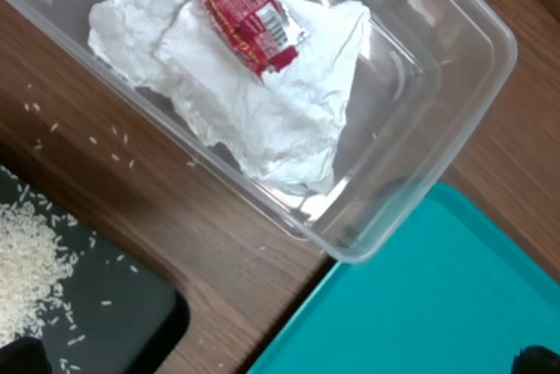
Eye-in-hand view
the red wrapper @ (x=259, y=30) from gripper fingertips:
11.4 inches
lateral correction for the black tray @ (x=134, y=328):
Left
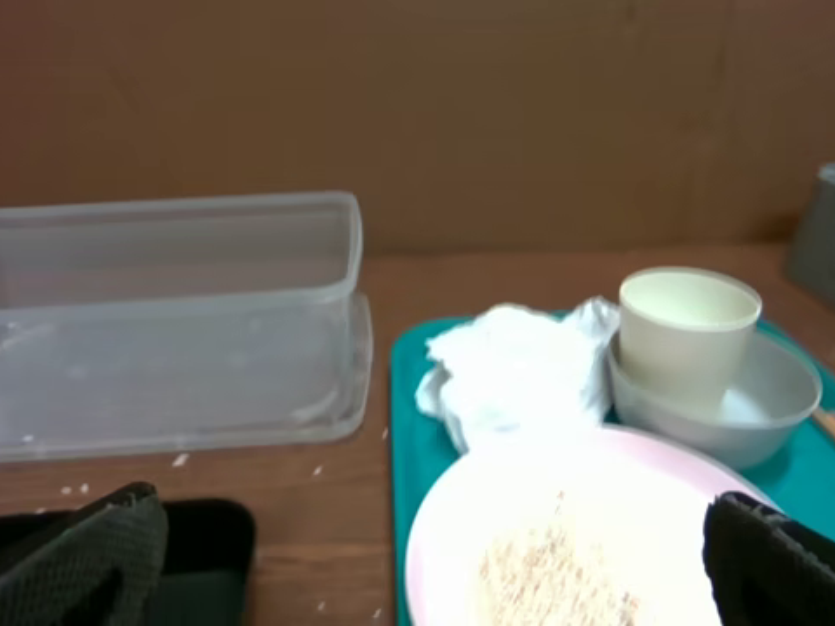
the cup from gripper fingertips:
10.1 inches
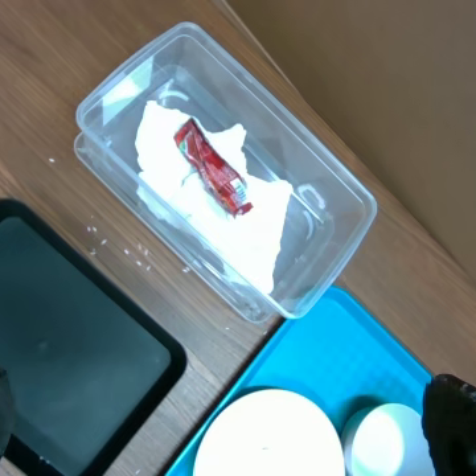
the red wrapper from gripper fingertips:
17.6 inches
